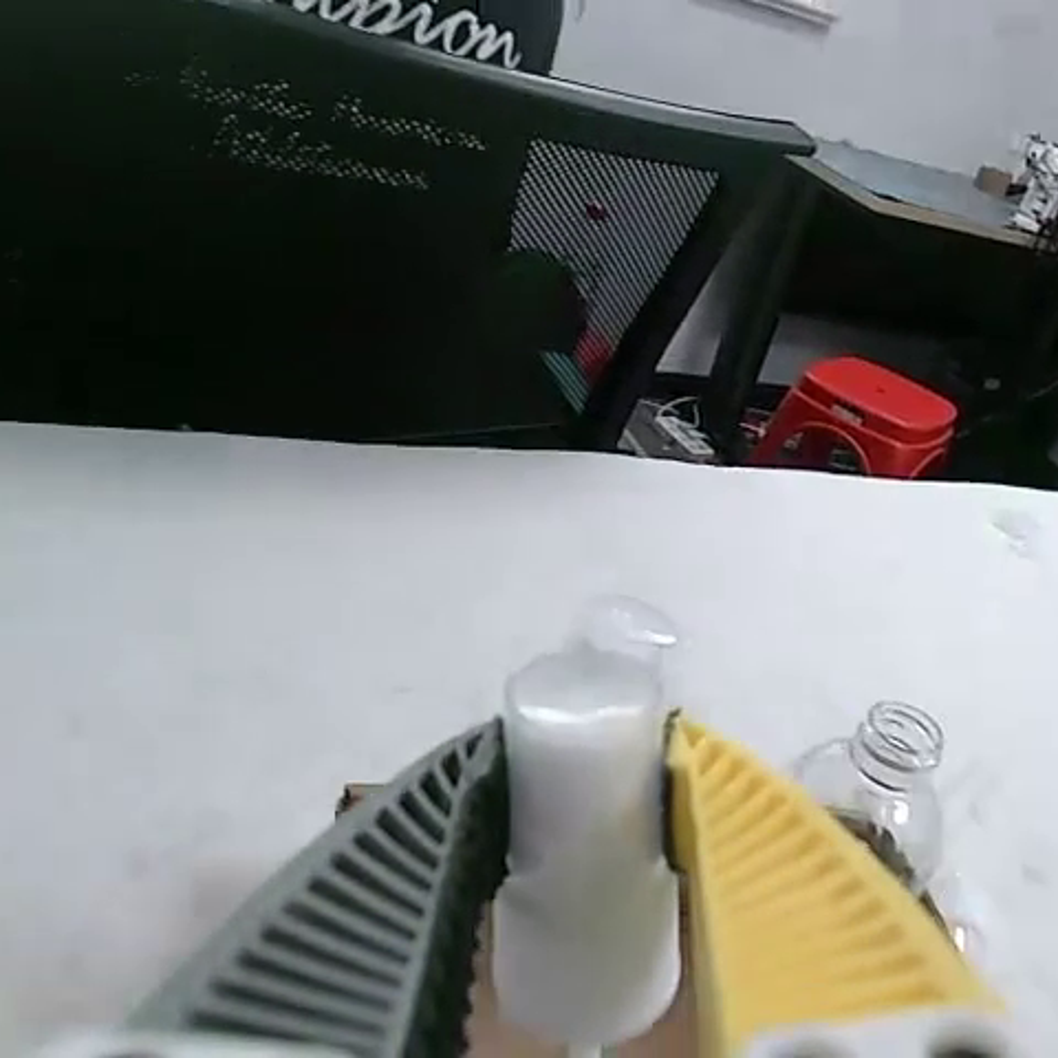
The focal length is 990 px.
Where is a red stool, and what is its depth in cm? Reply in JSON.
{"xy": [849, 402], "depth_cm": 165.1}
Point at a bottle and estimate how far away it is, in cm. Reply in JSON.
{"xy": [869, 776], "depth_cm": 23.5}
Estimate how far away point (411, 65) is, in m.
0.438
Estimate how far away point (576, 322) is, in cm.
63.1
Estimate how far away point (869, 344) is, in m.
2.155
